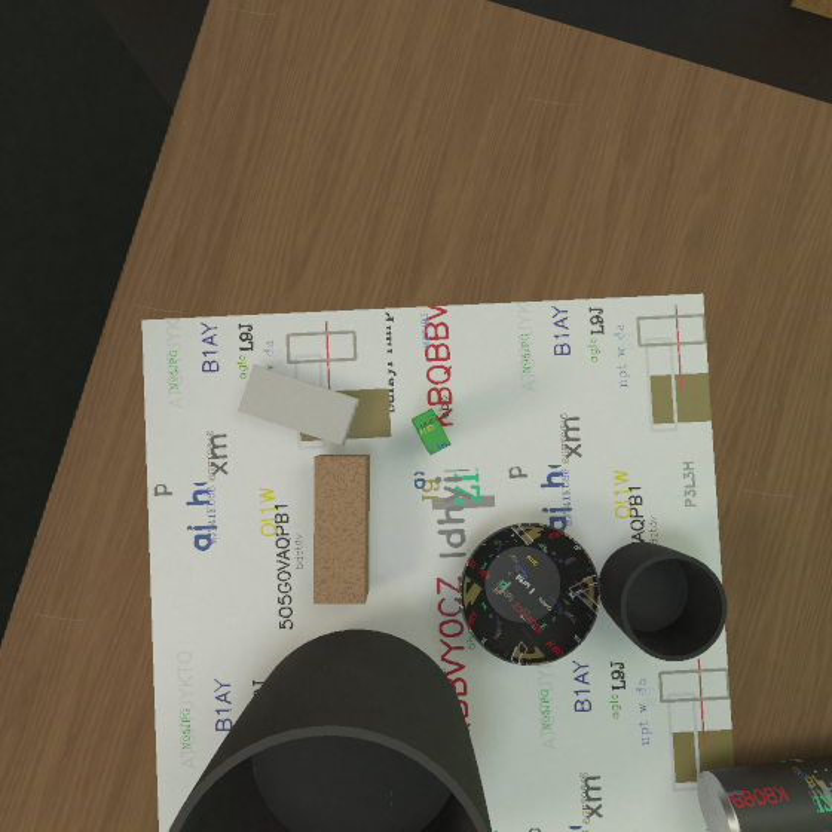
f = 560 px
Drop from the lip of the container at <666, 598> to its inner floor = 0.044 m
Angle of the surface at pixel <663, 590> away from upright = 90 deg
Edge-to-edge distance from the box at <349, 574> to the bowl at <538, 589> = 0.066 m
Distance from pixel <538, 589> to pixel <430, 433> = 0.158 m
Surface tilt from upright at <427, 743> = 0 deg
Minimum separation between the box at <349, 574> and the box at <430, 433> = 0.041 m
